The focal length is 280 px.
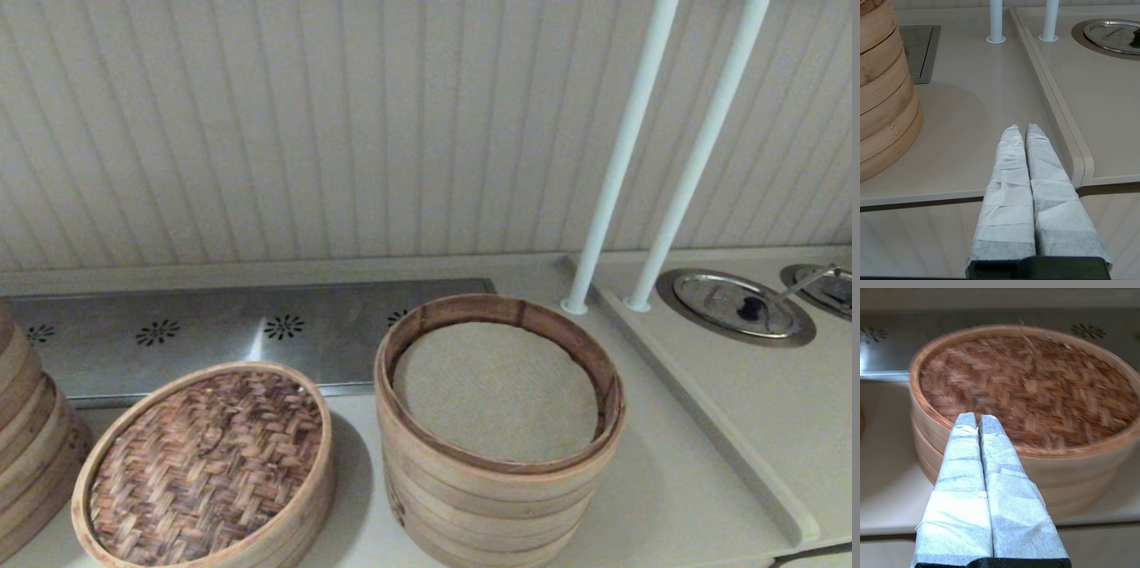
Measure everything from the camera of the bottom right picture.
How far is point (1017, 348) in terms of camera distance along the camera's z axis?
1.272 feet

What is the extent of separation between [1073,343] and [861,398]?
1.116ft

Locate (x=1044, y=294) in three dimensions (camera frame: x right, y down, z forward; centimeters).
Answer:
(10.9, -34.0, 74.4)

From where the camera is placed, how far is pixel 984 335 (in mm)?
404

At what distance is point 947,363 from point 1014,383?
0.314 ft

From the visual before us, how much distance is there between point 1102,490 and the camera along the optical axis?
1.101 ft

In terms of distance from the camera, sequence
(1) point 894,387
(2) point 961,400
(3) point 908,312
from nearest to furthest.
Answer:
1. (2) point 961,400
2. (1) point 894,387
3. (3) point 908,312

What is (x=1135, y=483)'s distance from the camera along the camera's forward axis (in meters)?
0.375

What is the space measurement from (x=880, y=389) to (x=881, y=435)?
10.8 cm

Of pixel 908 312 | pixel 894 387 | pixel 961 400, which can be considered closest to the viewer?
pixel 961 400

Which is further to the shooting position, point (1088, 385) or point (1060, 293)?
point (1060, 293)

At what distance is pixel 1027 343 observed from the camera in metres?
0.403

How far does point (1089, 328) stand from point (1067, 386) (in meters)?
0.420

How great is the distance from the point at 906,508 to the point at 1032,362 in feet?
0.772

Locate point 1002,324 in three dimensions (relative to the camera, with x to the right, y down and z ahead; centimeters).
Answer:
(0.2, -23.8, 65.4)

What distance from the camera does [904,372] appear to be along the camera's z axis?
0.485 m

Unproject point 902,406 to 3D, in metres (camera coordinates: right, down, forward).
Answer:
(-0.157, -0.036, 0.431)

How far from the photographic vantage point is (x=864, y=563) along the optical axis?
1.048 feet

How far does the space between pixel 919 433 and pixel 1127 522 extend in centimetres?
27.4

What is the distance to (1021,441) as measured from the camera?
0.869ft

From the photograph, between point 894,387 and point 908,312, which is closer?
point 894,387

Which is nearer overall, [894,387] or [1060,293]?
[894,387]

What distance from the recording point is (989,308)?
698 millimetres
